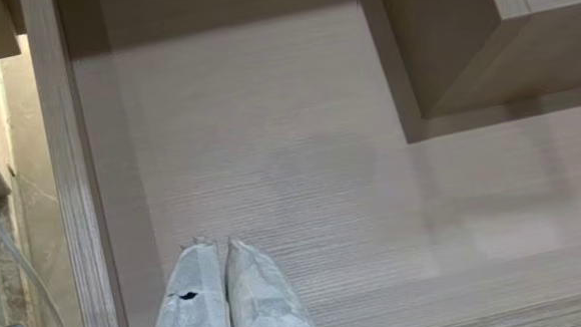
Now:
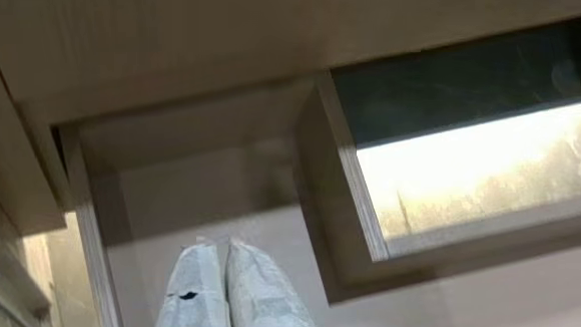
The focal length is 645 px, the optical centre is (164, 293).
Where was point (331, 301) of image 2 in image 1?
[410, 138]
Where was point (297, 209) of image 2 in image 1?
[354, 6]
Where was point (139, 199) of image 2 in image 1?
out of view
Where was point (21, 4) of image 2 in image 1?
out of view
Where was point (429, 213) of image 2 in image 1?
hidden
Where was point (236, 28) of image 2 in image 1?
out of view
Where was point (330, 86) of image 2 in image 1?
out of view
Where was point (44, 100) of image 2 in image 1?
out of view
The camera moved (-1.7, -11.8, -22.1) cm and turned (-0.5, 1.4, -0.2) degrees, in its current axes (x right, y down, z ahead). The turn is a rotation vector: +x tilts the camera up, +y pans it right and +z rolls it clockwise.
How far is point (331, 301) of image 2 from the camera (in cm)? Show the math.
Match in image 1: (410, 138)
Lens distortion: small
Corrected for the turn = (410, 138) rotated by (0.5, -1.4, 0.2) degrees = (393, 134)
Parallax in y = 134 - 301 = -167 px
Pixels from centre = 134 - 293 = -159 px
Depth = (focal length * move down - pixels from centre * move ahead) / parallax = (645 * (-11.8) - (-159) * (-22.1)) / (-167) = (-7611 - 3513.9) / (-167) = -11124.9 / (-167) = 66.6 cm
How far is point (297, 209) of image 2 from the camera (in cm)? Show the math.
Match in image 1: (354, 6)
Lens distortion: small
Corrected for the turn = (354, 6) rotated by (0.5, -1.4, 0.2) degrees = (339, 2)
Parallax in y = 2 - 209 = -207 px
Pixels from centre = 2 - 293 = -291 px
Depth = (focal length * move down - pixels from centre * move ahead) / parallax = (645 * (-11.8) - (-291) * (-22.1)) / (-207) = (-7611 - 6431.1) / (-207) = -14042.1 / (-207) = 67.8 cm
